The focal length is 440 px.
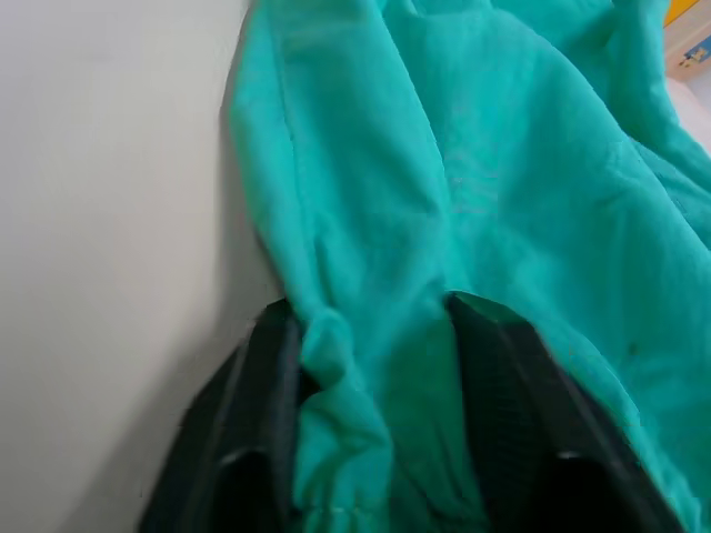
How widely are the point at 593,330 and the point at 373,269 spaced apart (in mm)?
58

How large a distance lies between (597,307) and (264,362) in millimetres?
86

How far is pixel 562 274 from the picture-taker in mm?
113

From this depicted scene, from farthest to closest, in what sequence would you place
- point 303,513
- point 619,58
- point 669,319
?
1. point 619,58
2. point 669,319
3. point 303,513

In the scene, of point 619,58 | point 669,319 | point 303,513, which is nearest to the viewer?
point 303,513

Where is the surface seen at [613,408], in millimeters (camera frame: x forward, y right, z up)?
(91, 54, -31)

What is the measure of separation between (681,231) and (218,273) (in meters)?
0.113

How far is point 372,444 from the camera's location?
0.241ft

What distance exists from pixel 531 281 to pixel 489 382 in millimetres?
46

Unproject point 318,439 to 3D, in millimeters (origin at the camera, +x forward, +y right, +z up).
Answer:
(74, -7, -30)

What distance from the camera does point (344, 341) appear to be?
81 mm

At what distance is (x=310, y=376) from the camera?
0.079m

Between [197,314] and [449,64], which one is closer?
[197,314]

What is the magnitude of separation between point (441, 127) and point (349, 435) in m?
0.086

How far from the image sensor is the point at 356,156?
10.4 centimetres

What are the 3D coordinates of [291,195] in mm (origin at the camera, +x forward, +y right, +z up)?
(95, -14, 15)

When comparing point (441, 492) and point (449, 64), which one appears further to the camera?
point (449, 64)

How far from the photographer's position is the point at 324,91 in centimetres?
11.0

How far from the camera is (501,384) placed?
0.069 metres

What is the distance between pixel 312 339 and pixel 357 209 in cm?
3.4

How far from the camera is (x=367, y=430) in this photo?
0.243 ft

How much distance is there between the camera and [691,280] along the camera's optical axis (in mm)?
101

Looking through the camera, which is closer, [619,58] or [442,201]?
[442,201]
